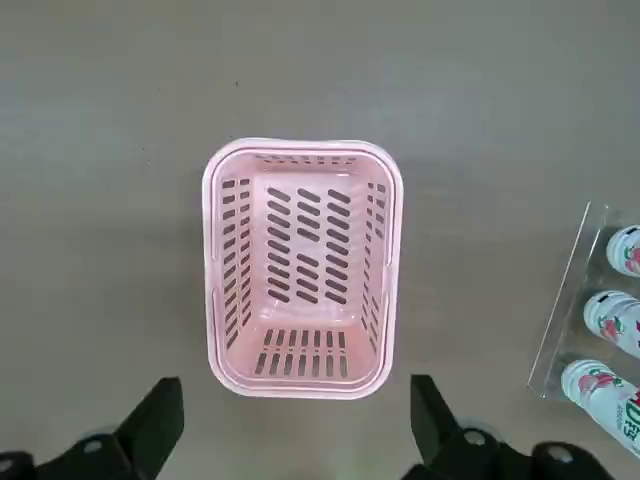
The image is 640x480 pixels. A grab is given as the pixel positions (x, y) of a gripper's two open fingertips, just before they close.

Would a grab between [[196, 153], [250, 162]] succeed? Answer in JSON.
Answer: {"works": false, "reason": "off_balance"}

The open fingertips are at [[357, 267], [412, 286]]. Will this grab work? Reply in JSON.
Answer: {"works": true}

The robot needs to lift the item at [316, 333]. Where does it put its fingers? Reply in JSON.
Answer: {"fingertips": [[369, 273], [402, 274]]}

